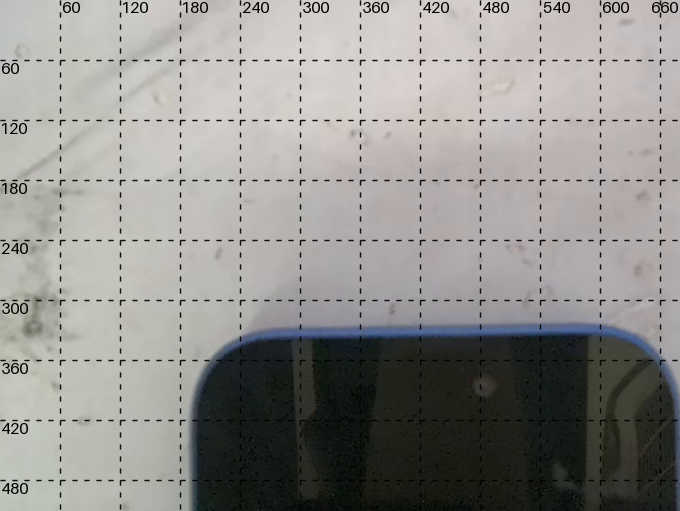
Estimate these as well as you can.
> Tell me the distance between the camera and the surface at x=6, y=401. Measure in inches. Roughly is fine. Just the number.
4
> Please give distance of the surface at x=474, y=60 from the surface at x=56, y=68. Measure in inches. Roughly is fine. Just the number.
3
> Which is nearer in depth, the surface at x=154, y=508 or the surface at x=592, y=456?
surface at x=592, y=456
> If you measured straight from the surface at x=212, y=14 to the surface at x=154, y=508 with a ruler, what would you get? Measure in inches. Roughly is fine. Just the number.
3
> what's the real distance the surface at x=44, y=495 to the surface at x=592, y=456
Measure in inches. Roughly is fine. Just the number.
3
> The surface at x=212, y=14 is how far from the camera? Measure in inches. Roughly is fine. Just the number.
4
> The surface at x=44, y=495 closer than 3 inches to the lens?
no
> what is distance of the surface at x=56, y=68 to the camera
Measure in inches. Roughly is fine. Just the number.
4
